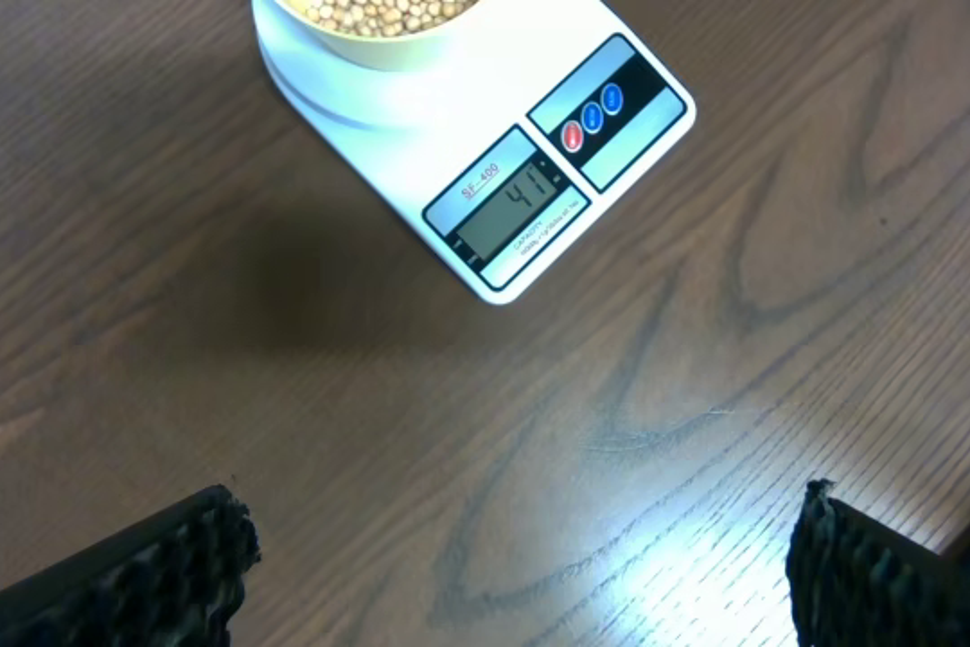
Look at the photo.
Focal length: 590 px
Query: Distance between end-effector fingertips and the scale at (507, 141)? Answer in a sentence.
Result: Measured at the fingertips, my distance to the scale is 23.4 cm.
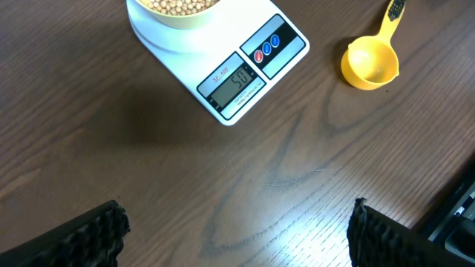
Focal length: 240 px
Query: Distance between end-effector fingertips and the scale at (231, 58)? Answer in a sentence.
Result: Measured at the fingertips, my distance to the scale is 23.4 cm.
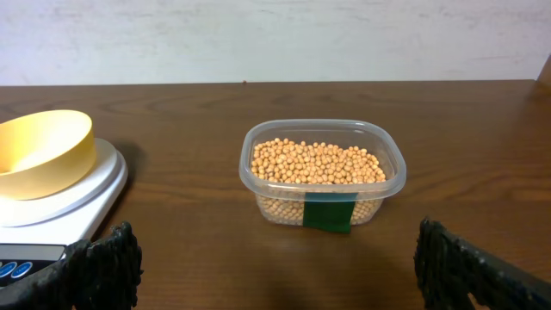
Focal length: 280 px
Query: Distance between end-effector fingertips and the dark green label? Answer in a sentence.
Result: Measured at the fingertips, my distance to the dark green label is 19.1 cm.
